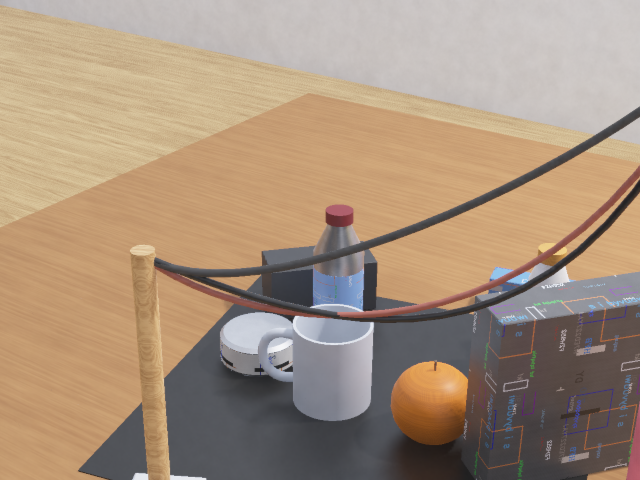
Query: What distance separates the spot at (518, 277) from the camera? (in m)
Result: 1.202
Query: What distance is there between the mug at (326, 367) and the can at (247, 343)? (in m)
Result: 0.124
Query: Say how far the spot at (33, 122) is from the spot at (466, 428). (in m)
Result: 3.093
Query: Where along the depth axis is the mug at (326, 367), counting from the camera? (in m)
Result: 0.986
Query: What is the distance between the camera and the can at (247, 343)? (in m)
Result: 1.077
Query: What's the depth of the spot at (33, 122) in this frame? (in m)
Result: 3.727
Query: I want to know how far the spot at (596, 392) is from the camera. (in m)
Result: 0.900
